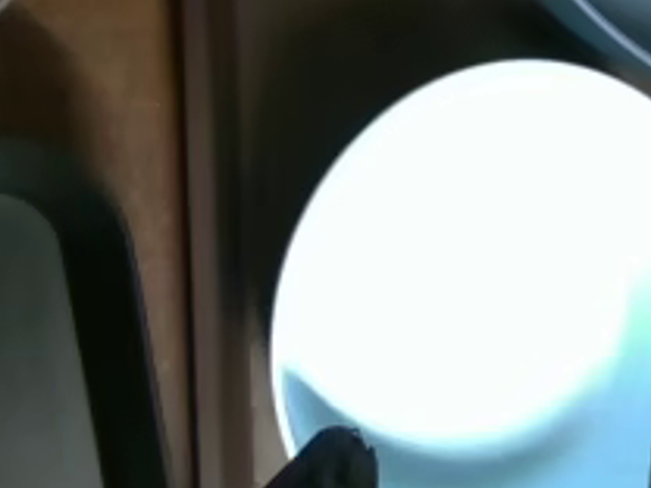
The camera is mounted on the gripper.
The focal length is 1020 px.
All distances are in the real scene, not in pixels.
[request] Tell me the distance between the point at (283, 111) and the point at (615, 311). Tell me briefly.
[reply] Best guess: 101 mm.
[request] Measure the point at (505, 167) to the point at (467, 79), straight line. Tell me briefly.
[reply] Best guess: 46 mm.
[request] camera to the point at (283, 111) distance pls
Answer in a sentence.
[reply] The depth is 250 mm.
[request] Compared with the point at (314, 452), is the point at (505, 167) closer to the camera?
[reply] no
